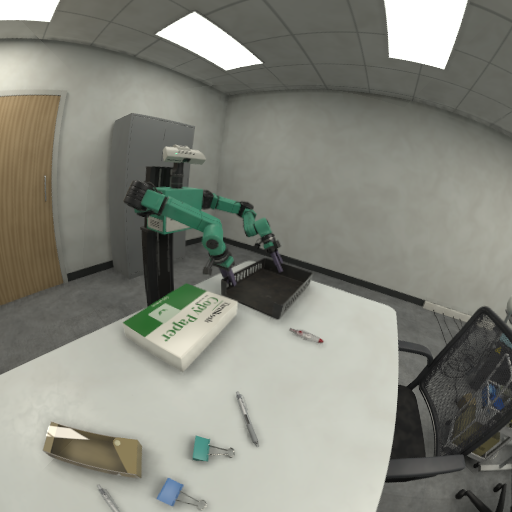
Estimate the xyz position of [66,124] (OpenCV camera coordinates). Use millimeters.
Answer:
(-1918, -1331, 1340)

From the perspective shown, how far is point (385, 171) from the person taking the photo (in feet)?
7.641

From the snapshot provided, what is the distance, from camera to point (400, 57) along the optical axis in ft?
3.624

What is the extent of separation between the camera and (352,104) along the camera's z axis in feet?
7.461

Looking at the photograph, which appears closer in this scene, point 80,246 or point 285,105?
point 80,246

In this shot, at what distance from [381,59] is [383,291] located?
285.3 cm

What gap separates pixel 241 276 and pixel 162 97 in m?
2.739

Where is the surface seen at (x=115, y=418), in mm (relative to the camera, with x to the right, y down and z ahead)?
(-280, 324, 288)

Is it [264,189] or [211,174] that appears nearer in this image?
[264,189]

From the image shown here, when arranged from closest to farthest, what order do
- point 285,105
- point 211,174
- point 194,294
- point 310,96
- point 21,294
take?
point 194,294 < point 21,294 < point 310,96 < point 285,105 < point 211,174

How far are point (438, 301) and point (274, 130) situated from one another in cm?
345.8

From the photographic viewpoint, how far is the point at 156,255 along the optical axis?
1165mm

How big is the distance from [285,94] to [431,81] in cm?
210.5

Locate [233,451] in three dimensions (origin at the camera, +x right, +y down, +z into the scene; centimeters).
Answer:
(-4.1, 35.5, 28.6)

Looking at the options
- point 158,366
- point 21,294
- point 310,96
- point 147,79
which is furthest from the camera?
point 310,96

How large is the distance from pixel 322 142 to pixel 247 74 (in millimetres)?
1425

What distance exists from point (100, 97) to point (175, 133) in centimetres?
103.9

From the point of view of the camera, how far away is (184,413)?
1.147 ft

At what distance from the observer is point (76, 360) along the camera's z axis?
1.252 ft

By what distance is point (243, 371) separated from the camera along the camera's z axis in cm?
48.9

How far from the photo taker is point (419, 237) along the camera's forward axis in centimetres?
228.5

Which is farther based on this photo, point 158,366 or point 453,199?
point 453,199

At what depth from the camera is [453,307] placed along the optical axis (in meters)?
2.146
